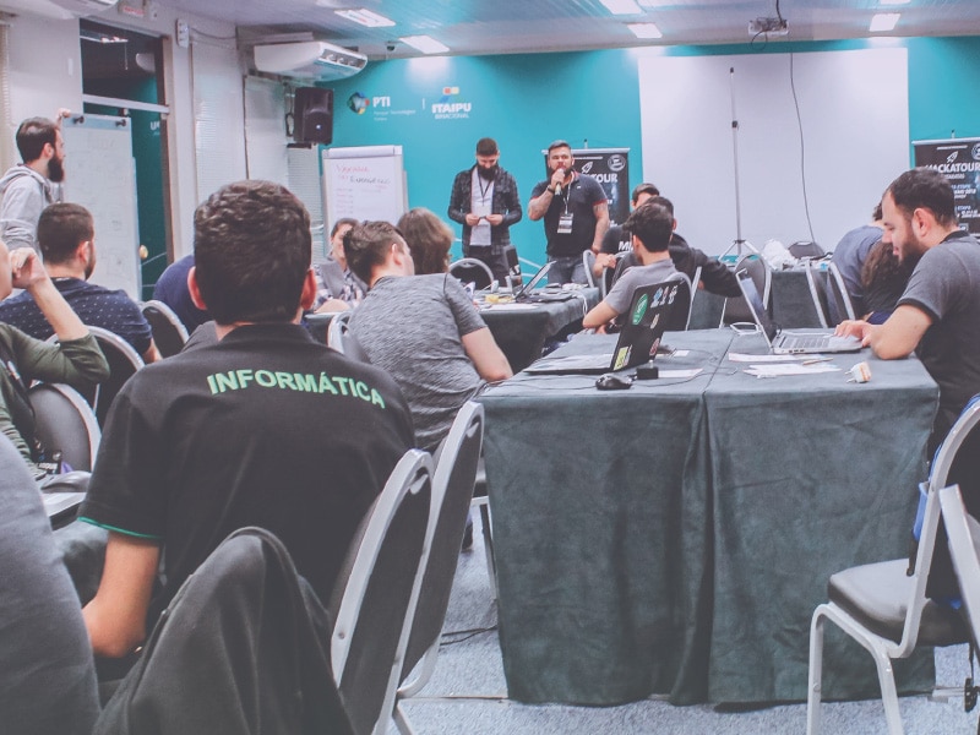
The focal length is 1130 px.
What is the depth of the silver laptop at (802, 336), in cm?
349.6
